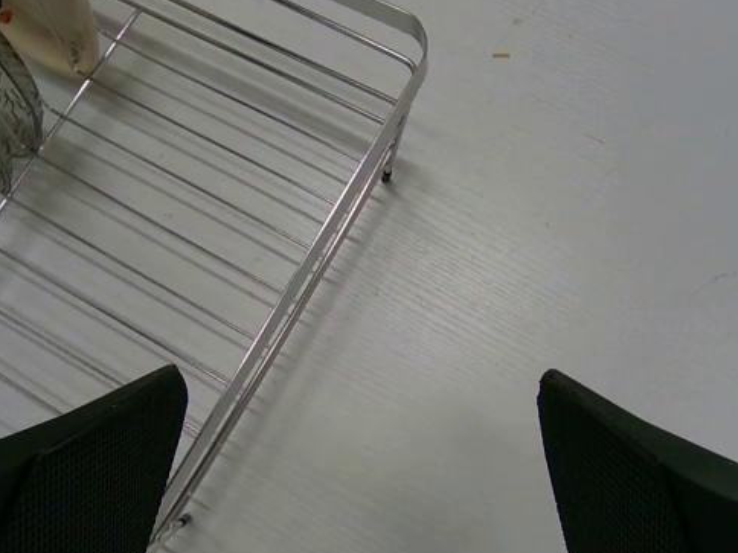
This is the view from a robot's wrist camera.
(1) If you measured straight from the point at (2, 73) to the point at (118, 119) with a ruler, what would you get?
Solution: 8.9 centimeters
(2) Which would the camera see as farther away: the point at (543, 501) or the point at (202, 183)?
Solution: The point at (202, 183)
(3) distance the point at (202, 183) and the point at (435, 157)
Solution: 15.1 centimeters
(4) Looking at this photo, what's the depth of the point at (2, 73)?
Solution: 32.6 centimeters
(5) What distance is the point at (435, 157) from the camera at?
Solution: 38.2 centimeters
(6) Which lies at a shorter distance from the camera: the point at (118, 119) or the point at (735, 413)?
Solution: The point at (735, 413)
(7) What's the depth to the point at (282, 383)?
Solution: 35.4 centimeters
